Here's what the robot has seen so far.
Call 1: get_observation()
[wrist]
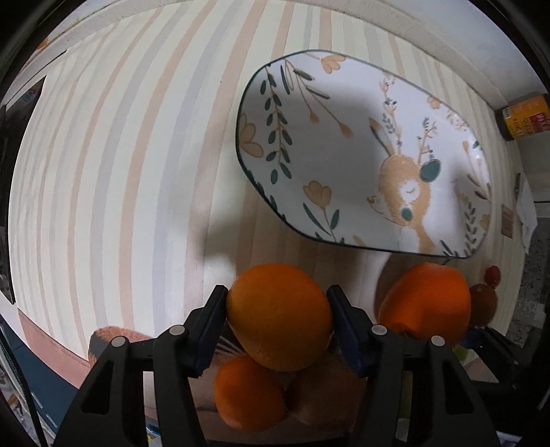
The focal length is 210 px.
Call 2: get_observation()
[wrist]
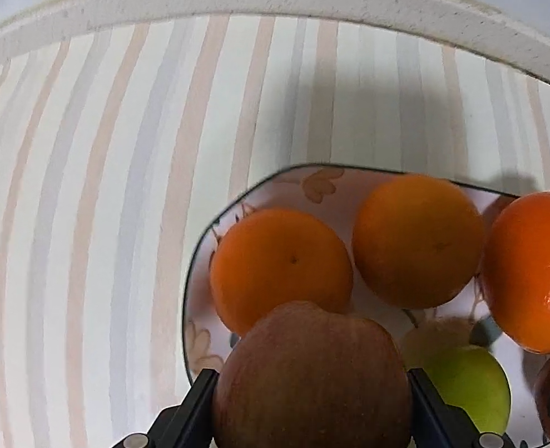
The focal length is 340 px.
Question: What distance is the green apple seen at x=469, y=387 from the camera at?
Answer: 0.120m

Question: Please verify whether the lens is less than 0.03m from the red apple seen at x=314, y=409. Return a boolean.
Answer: false

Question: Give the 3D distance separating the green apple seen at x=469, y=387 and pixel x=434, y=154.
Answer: 0.145m

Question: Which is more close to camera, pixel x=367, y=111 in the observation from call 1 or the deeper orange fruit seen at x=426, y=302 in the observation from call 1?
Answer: the deeper orange fruit seen at x=426, y=302 in the observation from call 1

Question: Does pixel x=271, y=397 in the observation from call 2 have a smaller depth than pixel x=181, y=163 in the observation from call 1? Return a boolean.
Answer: true

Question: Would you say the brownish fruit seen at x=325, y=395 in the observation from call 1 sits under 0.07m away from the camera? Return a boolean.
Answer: false

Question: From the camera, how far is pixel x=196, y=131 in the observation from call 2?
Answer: 0.208m

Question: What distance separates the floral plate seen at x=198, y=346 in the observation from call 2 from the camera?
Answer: 0.154m

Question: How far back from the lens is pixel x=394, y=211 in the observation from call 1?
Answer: 0.151m

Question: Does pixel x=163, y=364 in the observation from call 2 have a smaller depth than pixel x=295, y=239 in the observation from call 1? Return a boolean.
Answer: false

